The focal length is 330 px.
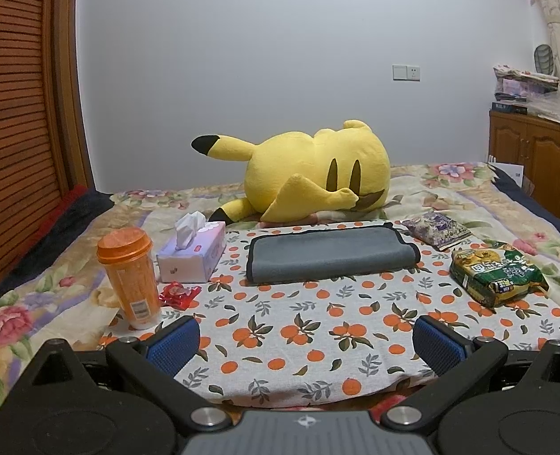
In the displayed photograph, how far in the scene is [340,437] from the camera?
5.2 centimetres

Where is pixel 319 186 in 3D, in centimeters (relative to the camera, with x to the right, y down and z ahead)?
(9.7, -10.2, 81.9)

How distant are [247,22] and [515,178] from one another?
1745mm

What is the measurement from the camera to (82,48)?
5.209ft

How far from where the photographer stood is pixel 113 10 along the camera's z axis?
4.963ft

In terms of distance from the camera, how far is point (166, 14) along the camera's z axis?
1.552 m

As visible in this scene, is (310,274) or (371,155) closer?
(310,274)

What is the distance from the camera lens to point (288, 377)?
344mm

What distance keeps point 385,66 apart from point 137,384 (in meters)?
1.979

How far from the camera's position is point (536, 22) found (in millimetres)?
1379

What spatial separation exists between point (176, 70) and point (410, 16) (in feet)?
4.578

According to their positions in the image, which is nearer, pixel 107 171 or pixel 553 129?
pixel 553 129

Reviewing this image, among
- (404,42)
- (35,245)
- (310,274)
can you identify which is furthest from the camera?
(404,42)

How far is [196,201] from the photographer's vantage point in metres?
1.080

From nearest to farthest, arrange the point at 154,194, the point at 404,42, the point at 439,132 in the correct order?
the point at 154,194
the point at 404,42
the point at 439,132

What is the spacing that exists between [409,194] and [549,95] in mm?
1354

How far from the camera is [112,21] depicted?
1.538 metres

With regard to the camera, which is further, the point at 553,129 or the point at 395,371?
the point at 553,129

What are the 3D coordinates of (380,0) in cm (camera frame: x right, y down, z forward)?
(54.5, -132.9, 152.8)

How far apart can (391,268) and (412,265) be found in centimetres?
4.2

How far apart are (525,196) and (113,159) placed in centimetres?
213.6

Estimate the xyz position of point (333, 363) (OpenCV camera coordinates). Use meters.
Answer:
(0.061, 0.158, 0.359)

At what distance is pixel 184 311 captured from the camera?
486 millimetres
